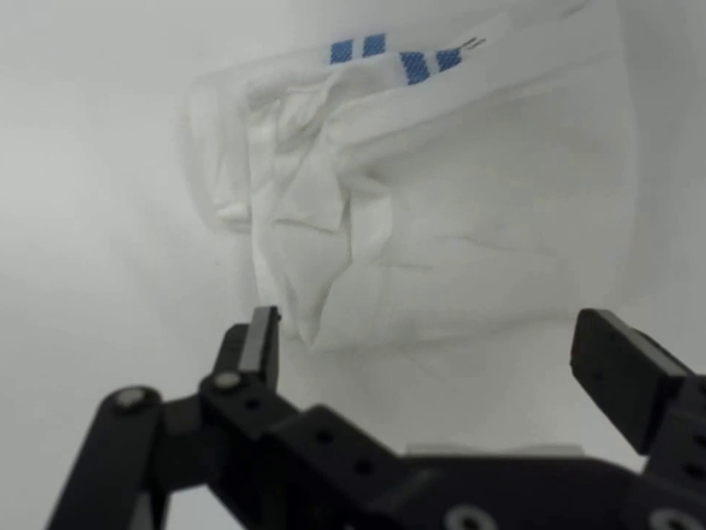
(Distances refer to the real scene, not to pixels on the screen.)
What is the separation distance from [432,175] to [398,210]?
0.083 feet

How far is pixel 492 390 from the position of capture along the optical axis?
32.6cm

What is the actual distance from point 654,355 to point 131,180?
10.37 inches

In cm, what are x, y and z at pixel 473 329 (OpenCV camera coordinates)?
(6.8, 3.7, 31.1)

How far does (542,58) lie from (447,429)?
0.218m

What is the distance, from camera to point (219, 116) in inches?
10.88

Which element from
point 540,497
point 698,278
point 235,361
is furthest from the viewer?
point 698,278

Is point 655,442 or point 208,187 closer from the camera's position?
point 655,442

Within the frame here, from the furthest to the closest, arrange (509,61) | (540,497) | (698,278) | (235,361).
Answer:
(698,278) > (509,61) > (235,361) > (540,497)

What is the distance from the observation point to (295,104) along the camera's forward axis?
270 millimetres

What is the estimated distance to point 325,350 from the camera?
0.327m

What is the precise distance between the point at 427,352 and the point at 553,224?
101mm

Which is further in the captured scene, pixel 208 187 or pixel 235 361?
pixel 208 187

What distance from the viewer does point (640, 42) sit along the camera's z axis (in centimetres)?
24.4

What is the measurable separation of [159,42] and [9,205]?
140 millimetres

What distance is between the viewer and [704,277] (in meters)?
0.285

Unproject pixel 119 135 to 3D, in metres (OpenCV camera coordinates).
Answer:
(-0.127, -0.070, 0.286)

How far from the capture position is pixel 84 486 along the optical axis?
0.084 metres

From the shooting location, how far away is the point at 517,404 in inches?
12.96

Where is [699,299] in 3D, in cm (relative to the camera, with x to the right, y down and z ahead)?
(17.9, 1.8, 29.0)

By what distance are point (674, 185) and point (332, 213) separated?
16.7 centimetres

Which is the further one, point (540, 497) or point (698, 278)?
point (698, 278)

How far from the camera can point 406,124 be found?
26.8cm
